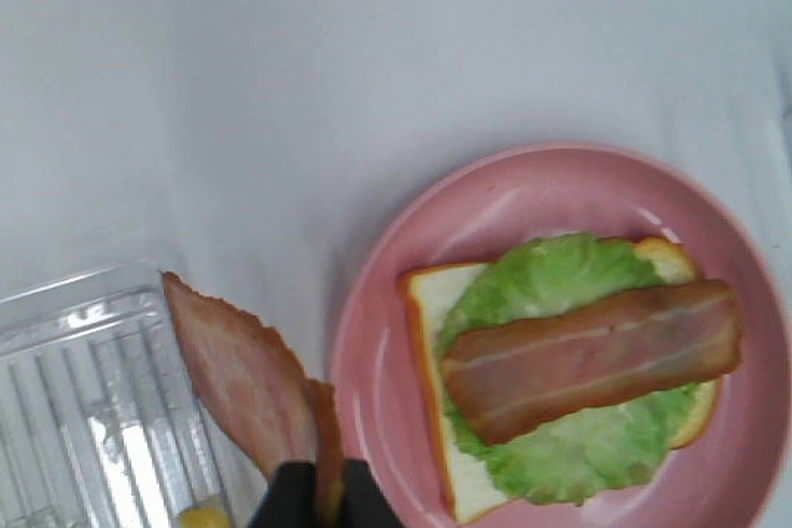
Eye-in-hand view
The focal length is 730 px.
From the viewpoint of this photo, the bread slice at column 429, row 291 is 0.31m away.
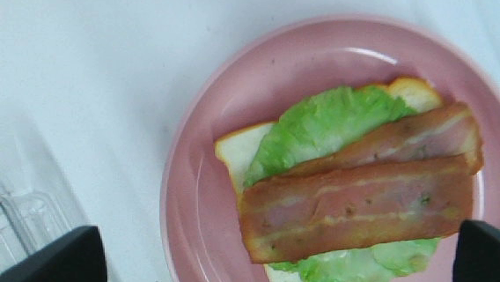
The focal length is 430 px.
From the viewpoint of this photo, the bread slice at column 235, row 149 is 0.24m away.
